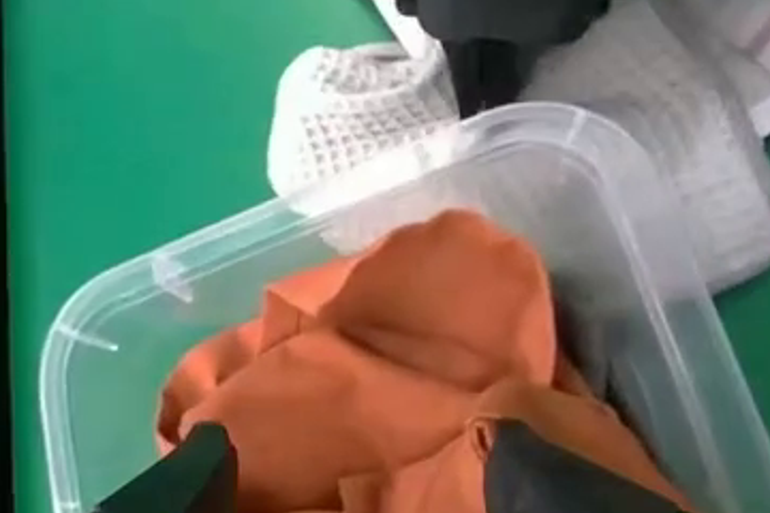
(1) In which lateral direction, left or right, does the orange towel near (396, 349) sit relative to the gripper?
Solution: right
(2) Compute the depth of the orange towel near (396, 349) in camera coordinates.
Solution: around 219 mm
